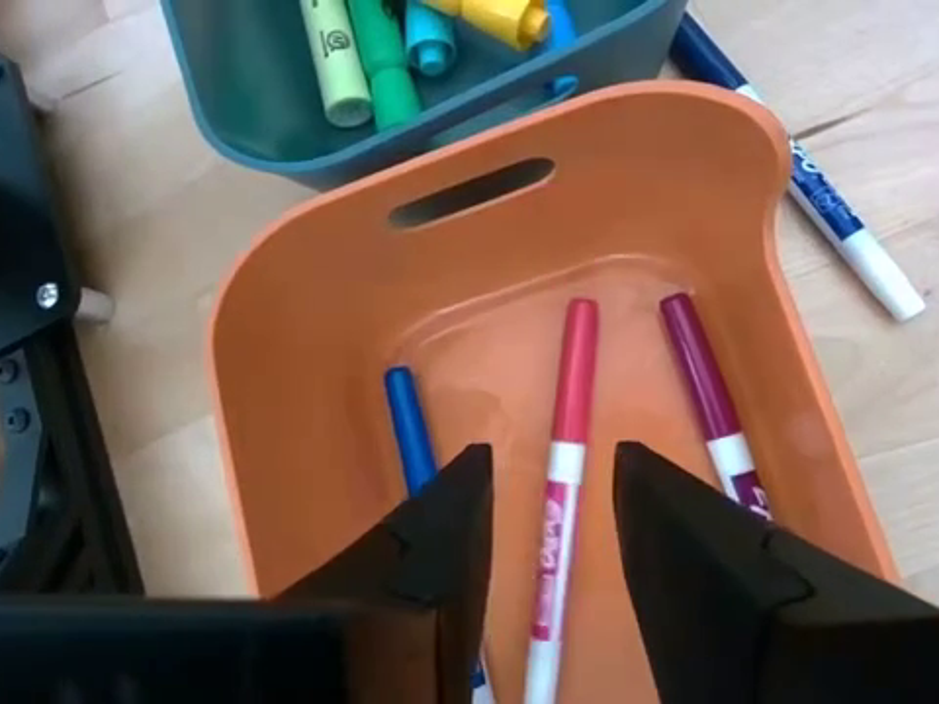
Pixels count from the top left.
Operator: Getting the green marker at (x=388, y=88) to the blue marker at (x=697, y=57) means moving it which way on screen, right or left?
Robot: right
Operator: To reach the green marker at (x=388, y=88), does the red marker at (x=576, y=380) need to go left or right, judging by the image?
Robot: left
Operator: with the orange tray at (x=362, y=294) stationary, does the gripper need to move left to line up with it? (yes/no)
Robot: yes
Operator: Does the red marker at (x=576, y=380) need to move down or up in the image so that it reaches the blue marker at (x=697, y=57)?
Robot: up
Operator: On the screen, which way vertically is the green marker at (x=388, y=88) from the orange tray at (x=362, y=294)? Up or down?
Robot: up
